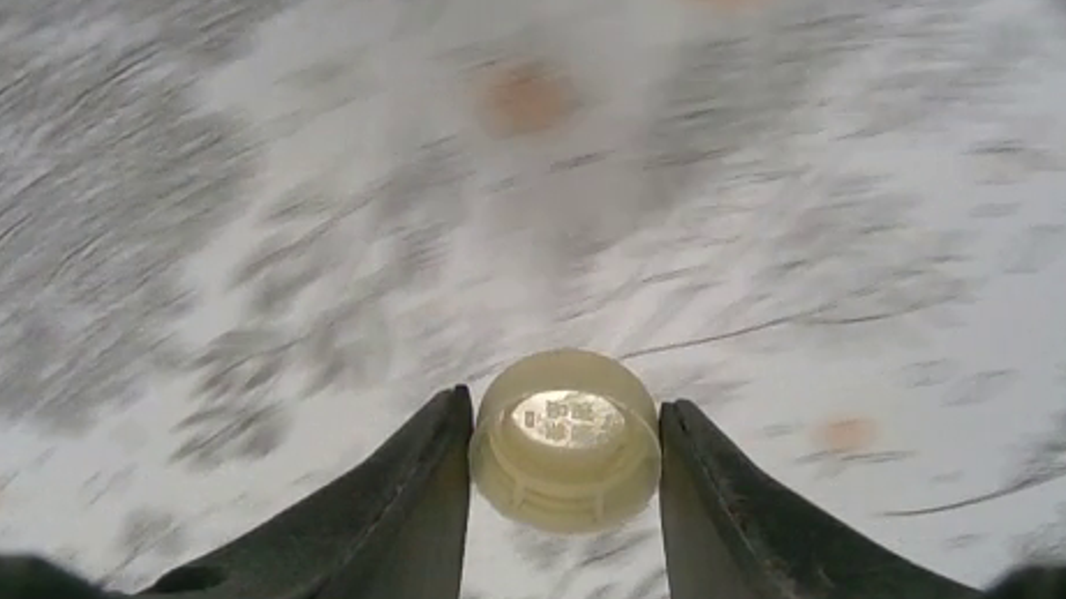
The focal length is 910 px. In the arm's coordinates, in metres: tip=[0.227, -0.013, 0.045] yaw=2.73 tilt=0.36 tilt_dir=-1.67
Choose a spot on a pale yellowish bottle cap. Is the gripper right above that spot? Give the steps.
Pale yellowish bottle cap: at (565, 449)
Going straight down, the gripper lands at: (562, 413)
Gap right in the picture ≈ 0.002 m
Gap up in the picture ≈ 0.002 m
Picture right, in the arm's axes = (cos(yaw), sin(yaw)) = (cos(2.73), sin(2.73)) = (-0.916, 0.400)
Picture up, in the arm's axes = (-sin(yaw), cos(yaw)) = (-0.400, -0.916)
Move = gap right × picture right + gap up × picture up = 0.002 × (-0.916, 0.400) + 0.002 × (-0.400, -0.916) = (-0.003, -0.001) m
Goal = tip + move = (0.227, -0.013) + (-0.003, -0.001) = (0.224, -0.014) m
Distance to move = √((-0.003)² + (-0.001)²) = 0.003 m
Lined up (within 0.02 m)? 0.003 < 0.02, so yes
